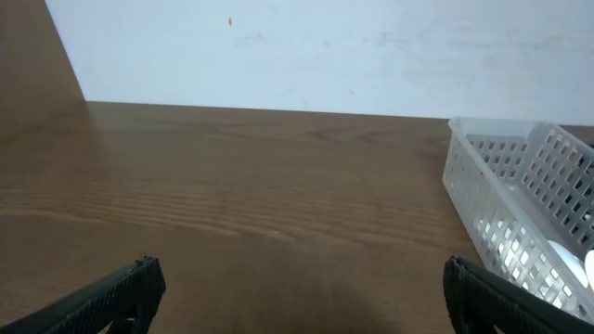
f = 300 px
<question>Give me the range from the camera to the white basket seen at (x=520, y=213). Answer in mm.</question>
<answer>240 mm</answer>
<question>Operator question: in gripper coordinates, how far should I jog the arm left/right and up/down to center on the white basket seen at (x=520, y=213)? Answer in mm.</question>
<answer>176 mm to the right; 67 mm down</answer>
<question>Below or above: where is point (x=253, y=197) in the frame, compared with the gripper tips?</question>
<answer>above</answer>
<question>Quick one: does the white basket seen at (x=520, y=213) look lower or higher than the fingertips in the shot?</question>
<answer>higher</answer>
